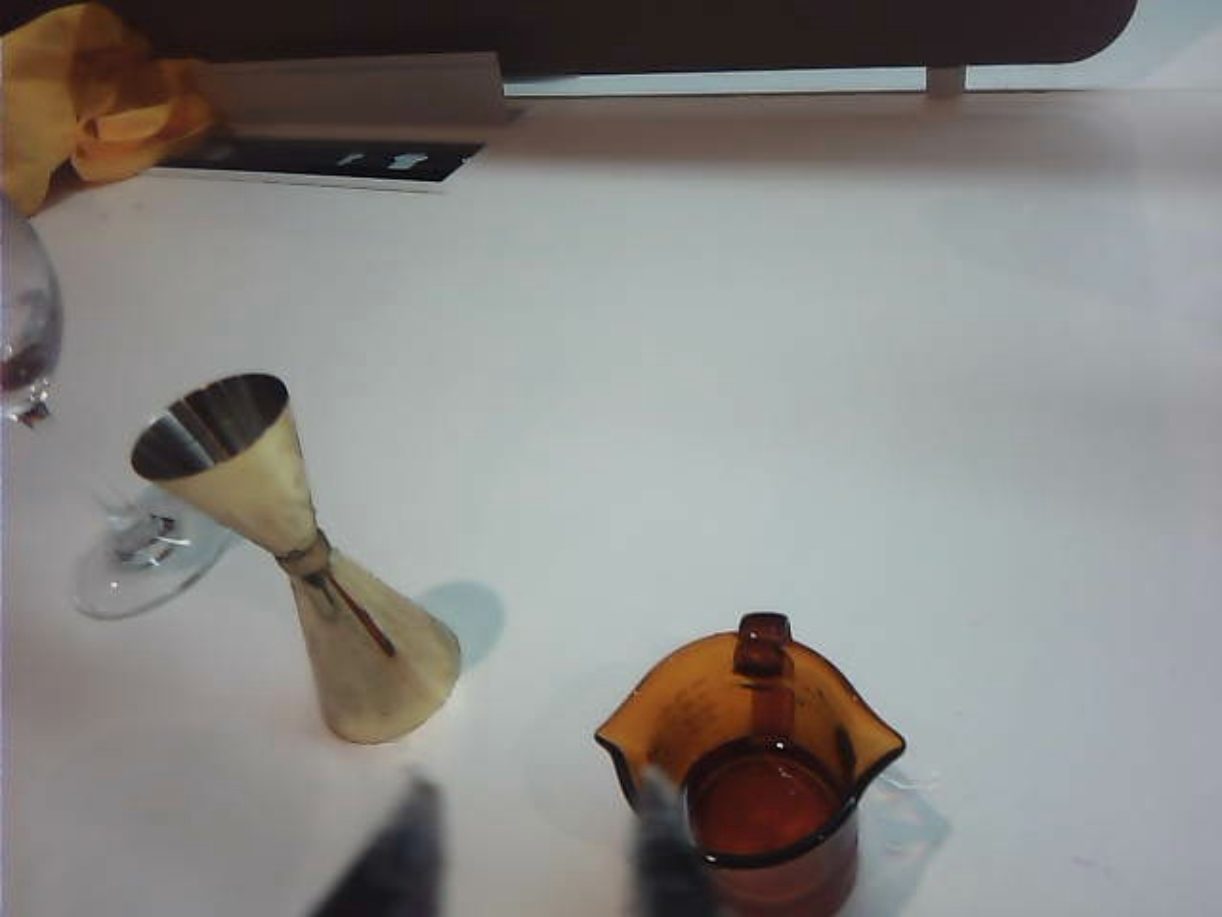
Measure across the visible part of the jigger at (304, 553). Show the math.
Physical size ~ 13.0 cm
Edges: (186, 396), (426, 714)
Apparent size = sqrt((426 - 186)**2 + (714 - 396)**2) = 398 px
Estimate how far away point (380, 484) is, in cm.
39.9
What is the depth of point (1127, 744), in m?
0.244
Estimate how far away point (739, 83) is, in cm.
63.3
